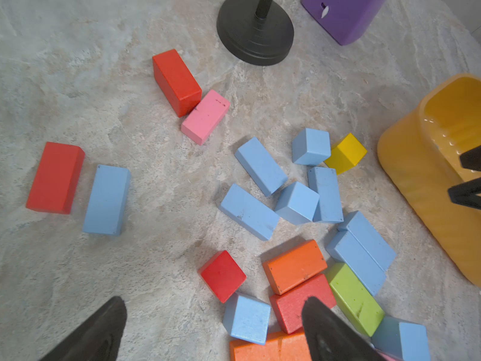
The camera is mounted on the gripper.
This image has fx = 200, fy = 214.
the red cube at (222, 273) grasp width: 0.028 m.
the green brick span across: 0.031 m.
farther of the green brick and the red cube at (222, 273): The green brick.
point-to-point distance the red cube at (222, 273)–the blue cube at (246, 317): 0.037 m.
